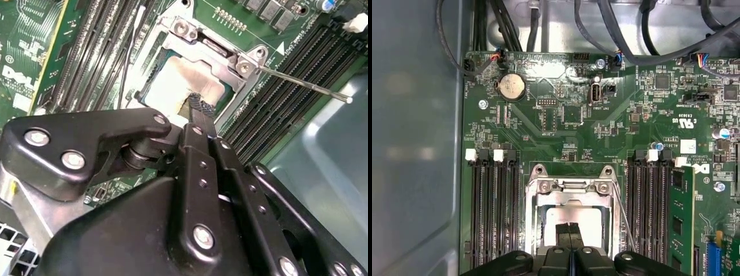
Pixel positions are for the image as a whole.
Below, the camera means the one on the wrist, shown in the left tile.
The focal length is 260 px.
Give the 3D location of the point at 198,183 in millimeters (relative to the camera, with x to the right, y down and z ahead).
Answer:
(4, 15, 82)

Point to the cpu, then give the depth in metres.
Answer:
(167,85), 0.165 metres

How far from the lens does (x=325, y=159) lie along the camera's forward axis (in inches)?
6.49

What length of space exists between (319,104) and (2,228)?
294 mm

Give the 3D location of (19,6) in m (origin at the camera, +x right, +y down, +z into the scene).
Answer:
(-0.098, -0.078, 0.145)

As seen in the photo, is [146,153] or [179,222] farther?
[146,153]

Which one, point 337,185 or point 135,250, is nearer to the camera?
point 135,250

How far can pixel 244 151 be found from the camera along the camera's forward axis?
200 millimetres

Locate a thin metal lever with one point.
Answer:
(304, 85)

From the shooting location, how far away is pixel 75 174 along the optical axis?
0.215 feet

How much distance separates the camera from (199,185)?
8.2 cm

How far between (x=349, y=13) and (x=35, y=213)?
0.166 m

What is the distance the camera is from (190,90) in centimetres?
16.6

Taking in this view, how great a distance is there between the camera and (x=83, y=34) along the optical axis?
0.491 ft

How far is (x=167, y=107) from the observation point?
17.3 centimetres

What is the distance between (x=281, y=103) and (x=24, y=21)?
0.575ft

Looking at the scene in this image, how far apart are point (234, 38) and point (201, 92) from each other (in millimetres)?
39

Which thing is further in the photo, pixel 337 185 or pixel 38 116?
pixel 337 185

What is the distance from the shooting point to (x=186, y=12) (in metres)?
0.147
